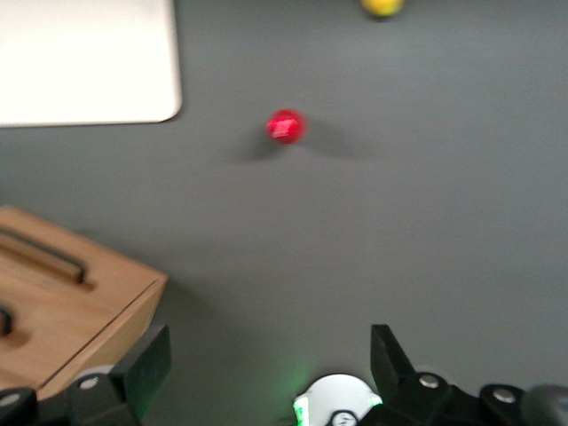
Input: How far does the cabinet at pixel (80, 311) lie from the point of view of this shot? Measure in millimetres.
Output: That's 495 mm.
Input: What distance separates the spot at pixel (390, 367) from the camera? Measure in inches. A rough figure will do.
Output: 4 in, roughly.
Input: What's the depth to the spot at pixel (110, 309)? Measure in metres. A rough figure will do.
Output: It's roughly 0.53 m from the lens.
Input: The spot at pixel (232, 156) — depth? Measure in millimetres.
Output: Roughly 621 mm from the viewpoint.
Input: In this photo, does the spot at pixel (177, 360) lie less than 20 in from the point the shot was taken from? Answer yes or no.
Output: no
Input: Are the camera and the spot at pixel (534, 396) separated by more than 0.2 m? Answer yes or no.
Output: no
